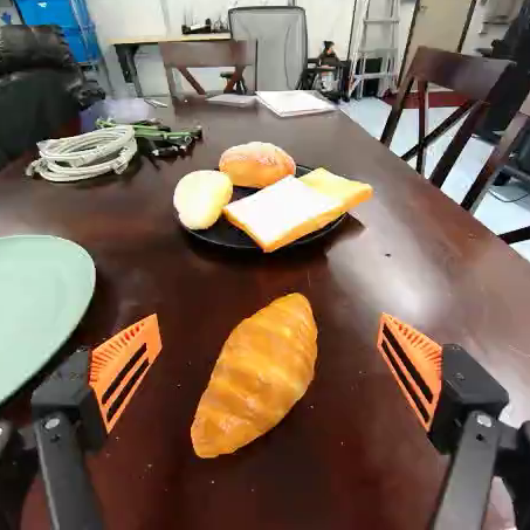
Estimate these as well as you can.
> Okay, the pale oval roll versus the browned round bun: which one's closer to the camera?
The pale oval roll.
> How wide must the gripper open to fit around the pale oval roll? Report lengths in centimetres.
7.3 centimetres.
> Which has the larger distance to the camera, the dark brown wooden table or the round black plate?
The round black plate.
